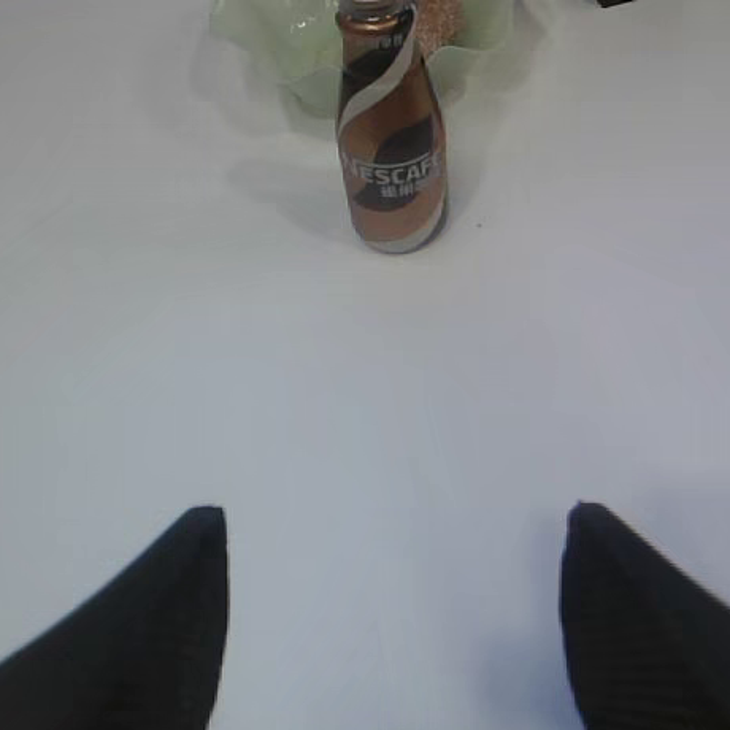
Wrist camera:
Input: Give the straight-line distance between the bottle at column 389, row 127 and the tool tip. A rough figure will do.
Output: I'd put it at 0.30 m.
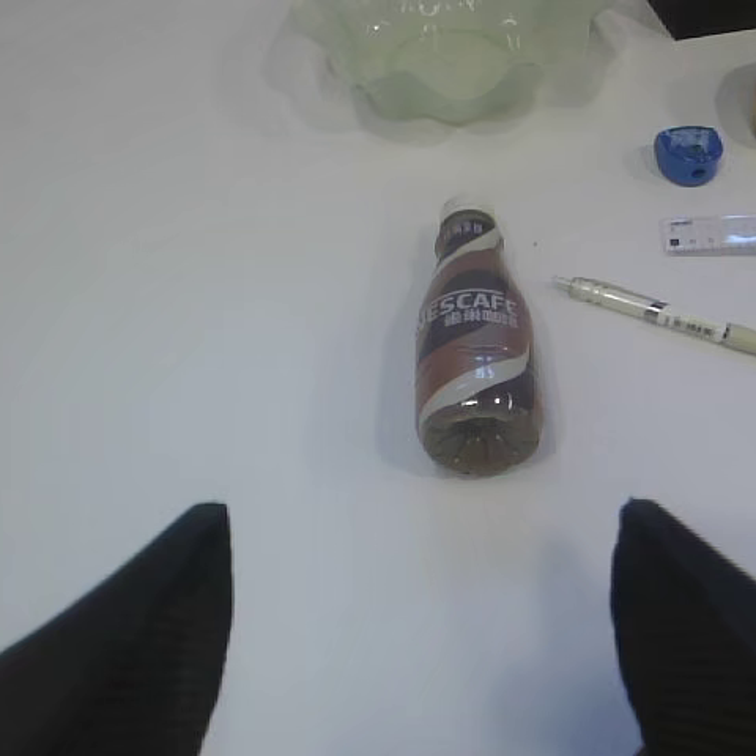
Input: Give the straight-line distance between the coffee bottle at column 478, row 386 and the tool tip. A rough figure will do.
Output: I'd put it at 0.21 m.
